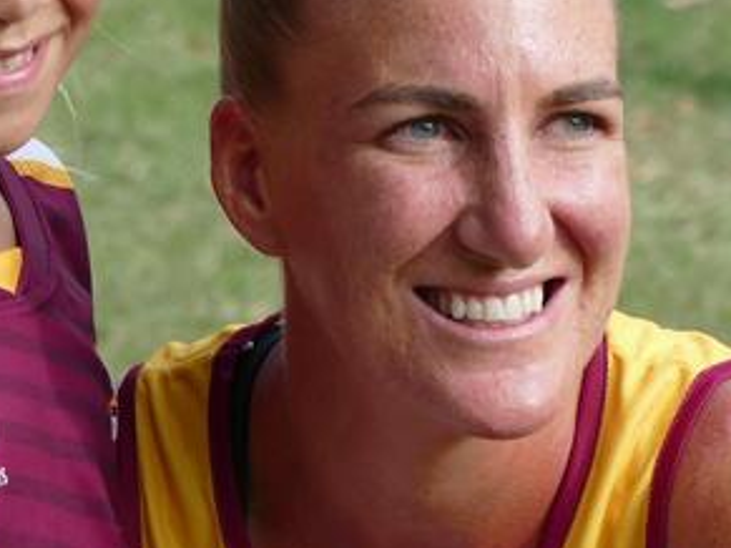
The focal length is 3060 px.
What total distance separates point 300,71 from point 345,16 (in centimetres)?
8

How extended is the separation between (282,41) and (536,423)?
0.43 metres

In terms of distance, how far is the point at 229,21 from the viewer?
9.59 feet

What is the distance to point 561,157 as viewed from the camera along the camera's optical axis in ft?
8.88

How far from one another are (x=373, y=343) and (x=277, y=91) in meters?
0.26

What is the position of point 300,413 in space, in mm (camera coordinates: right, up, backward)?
(-63, -135, -2961)

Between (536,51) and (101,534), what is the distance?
0.65 metres

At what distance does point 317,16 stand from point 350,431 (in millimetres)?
406

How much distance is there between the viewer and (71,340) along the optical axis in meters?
3.02

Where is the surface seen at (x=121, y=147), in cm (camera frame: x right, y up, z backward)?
(-56, 29, -703)

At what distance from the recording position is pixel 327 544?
297cm

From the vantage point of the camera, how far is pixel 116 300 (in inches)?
237

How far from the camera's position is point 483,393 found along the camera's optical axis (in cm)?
272

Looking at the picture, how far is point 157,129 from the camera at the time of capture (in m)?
7.15

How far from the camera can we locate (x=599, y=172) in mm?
2712

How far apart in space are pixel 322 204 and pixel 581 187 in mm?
242

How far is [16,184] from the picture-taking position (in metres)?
3.15

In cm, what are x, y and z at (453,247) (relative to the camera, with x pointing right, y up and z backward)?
(8, 2, -270)
